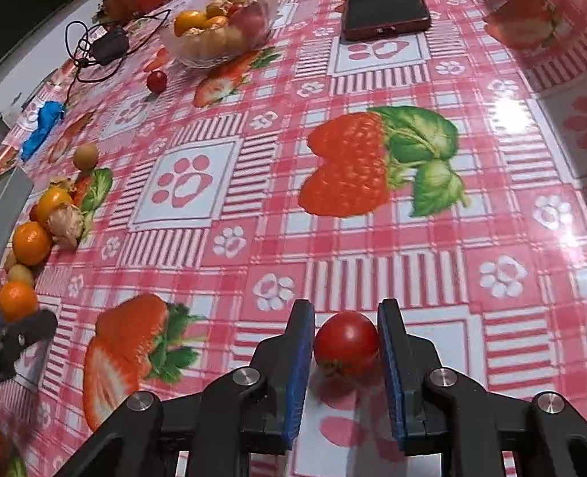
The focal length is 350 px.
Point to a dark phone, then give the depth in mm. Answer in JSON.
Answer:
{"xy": [386, 5], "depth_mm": 256}

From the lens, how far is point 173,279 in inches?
7.13

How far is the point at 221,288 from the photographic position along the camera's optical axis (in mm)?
168

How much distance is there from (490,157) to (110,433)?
0.182 m

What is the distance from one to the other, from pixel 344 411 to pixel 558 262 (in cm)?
10.3

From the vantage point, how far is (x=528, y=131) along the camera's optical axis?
0.148 meters

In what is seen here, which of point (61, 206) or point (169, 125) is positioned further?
point (169, 125)

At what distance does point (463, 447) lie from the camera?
0.053 meters

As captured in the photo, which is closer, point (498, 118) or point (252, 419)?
point (252, 419)

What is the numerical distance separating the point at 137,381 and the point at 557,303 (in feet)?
0.629

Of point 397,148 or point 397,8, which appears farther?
point 397,8

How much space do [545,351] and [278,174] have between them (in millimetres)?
157

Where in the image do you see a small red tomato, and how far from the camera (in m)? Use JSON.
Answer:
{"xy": [346, 342], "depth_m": 0.108}

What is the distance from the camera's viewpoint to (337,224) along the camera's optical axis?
0.534ft

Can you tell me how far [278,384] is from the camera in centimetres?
8.2

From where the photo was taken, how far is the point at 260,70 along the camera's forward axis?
0.270 metres

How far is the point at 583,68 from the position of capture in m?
0.132

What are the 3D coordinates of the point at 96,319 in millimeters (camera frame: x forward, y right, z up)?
(187, -121, -50)

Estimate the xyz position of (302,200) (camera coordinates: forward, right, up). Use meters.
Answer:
(0.178, 0.005, 0.019)
